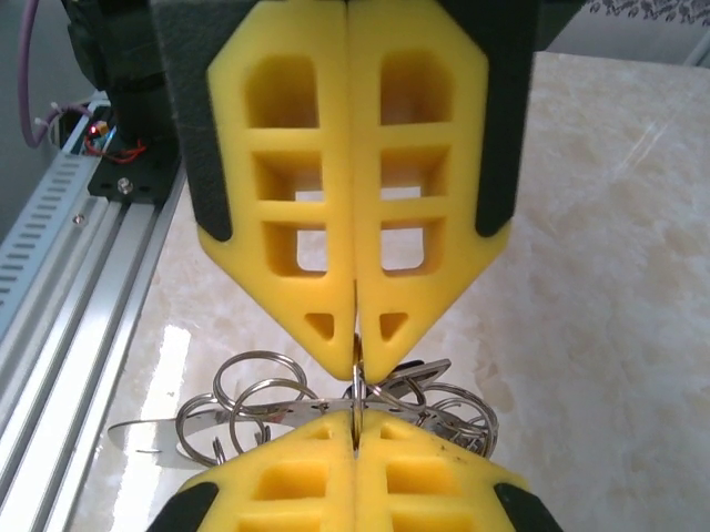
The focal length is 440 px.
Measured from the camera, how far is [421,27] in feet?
0.190

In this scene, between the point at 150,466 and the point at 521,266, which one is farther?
the point at 521,266

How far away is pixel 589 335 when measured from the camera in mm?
369

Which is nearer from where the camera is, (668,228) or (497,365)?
(497,365)

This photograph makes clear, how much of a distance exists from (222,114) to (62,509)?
30.7cm

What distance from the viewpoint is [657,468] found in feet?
1.021

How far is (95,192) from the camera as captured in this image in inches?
15.61

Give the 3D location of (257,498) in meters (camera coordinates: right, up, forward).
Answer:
(-0.015, -0.034, 0.065)

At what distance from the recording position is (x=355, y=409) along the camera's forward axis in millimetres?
86

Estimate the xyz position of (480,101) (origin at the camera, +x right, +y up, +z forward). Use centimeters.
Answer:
(1.8, 2.4, 6.1)

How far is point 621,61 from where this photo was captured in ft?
2.108

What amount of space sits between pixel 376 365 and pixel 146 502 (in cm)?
26.5

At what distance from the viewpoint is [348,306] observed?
0.075 m

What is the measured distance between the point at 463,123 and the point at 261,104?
0.100 ft

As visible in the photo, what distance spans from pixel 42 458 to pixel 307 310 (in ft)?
0.992

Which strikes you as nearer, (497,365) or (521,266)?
(497,365)

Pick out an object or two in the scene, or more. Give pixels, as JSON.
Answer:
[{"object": "flat silver blade", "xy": [212, 423]}]

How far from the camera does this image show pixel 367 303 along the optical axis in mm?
75
